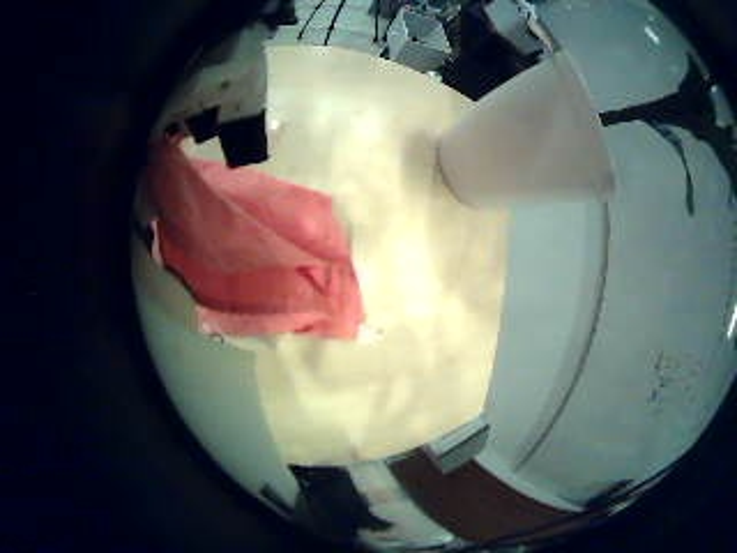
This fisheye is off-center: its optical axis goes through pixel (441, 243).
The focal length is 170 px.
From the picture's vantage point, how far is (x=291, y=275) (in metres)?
0.128

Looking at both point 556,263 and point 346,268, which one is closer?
point 346,268

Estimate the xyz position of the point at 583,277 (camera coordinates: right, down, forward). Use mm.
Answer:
(559, 135, 555)

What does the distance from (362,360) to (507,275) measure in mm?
775

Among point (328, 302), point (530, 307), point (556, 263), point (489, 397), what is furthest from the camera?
point (489, 397)

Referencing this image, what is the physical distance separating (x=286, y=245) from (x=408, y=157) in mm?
184

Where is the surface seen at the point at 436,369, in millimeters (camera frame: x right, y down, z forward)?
(-10, 224, 264)

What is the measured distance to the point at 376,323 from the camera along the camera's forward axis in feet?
0.679

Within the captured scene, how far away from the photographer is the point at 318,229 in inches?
5.84

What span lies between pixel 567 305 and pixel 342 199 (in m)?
0.822

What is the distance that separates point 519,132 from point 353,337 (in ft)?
0.967

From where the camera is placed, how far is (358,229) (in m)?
0.192

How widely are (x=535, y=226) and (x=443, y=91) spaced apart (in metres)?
0.667

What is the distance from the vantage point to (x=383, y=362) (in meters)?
0.211

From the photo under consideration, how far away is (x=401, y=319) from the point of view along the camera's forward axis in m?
0.227

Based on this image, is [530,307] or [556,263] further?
[530,307]

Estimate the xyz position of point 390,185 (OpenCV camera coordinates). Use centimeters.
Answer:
(-6.7, -7.5, 21.2)

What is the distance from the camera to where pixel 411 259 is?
0.764 feet

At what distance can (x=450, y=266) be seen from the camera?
0.271 metres

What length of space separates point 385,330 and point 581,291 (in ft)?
2.371

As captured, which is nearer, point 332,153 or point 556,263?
point 332,153

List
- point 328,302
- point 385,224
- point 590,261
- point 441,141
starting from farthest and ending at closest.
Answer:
point 590,261 → point 441,141 → point 385,224 → point 328,302

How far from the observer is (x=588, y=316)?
52.2 cm
